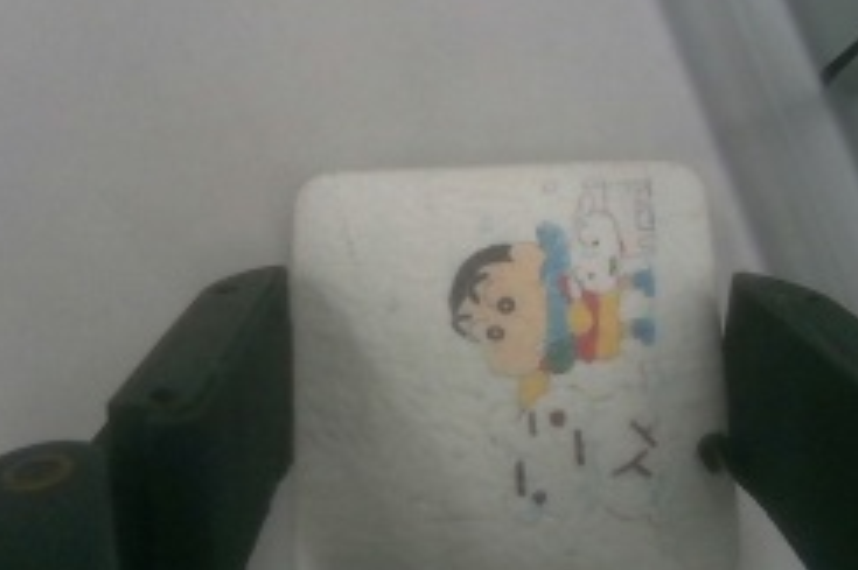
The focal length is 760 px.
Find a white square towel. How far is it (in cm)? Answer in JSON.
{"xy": [502, 375], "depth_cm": 8.6}
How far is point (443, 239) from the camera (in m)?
0.088
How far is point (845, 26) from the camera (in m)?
0.131
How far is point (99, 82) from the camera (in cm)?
12.7
